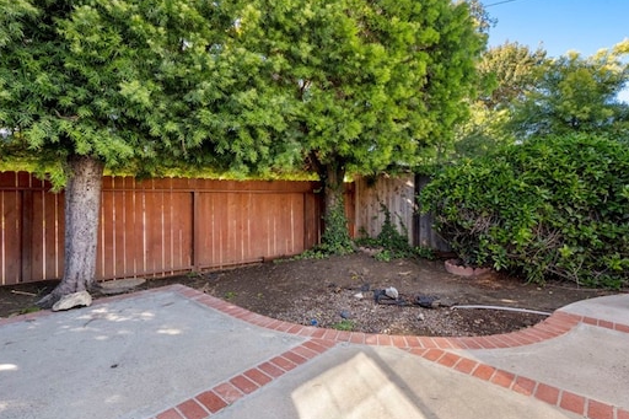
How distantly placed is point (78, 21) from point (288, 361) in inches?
137

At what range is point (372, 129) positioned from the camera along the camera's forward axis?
16.7 ft

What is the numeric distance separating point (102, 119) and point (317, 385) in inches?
133

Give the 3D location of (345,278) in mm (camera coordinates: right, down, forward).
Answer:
(442, 990, 4808)

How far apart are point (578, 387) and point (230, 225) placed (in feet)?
17.8

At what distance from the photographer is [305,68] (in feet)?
14.6

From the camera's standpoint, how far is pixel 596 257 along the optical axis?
14.5 feet

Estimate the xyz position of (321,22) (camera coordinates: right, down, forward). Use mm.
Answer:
(83, -2515, 4311)

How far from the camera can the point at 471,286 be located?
14.8 feet

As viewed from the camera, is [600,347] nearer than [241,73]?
Yes

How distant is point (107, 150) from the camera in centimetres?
320

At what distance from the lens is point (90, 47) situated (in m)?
3.05

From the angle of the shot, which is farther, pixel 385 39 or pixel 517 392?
pixel 385 39

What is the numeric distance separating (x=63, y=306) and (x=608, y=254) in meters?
6.46

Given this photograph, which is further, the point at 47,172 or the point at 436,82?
the point at 436,82

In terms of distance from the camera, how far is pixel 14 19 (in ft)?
9.04

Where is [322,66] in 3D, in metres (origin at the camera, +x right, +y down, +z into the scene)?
(0.11, -2.10, 4.73)

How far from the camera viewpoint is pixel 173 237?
18.5 ft

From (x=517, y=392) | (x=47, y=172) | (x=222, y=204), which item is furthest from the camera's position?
(x=222, y=204)

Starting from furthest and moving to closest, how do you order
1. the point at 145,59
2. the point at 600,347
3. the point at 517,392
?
the point at 145,59
the point at 600,347
the point at 517,392

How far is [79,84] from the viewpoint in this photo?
3.17m

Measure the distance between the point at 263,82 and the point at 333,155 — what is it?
2305 mm

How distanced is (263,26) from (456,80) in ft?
10.7
